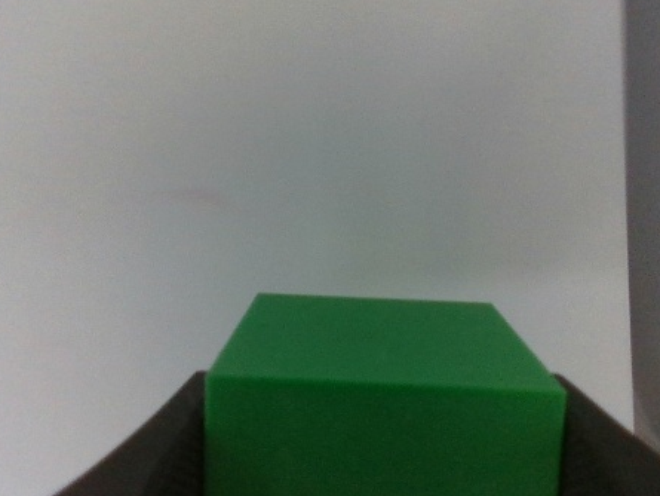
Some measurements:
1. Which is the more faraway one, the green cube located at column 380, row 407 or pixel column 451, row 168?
pixel column 451, row 168
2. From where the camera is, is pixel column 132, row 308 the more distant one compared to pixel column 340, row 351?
yes
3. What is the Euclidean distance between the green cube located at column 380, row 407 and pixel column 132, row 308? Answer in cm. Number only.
11.9
